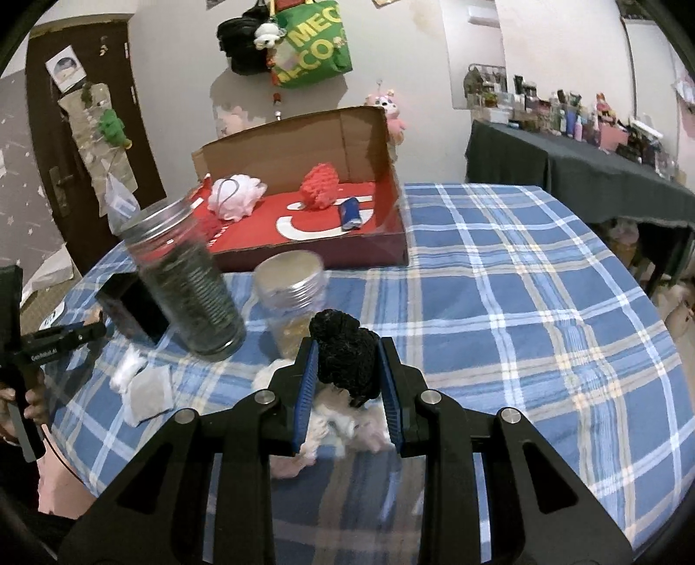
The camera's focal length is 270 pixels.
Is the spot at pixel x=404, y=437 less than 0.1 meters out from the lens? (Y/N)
Y

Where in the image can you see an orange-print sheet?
The camera can't see the orange-print sheet from here.

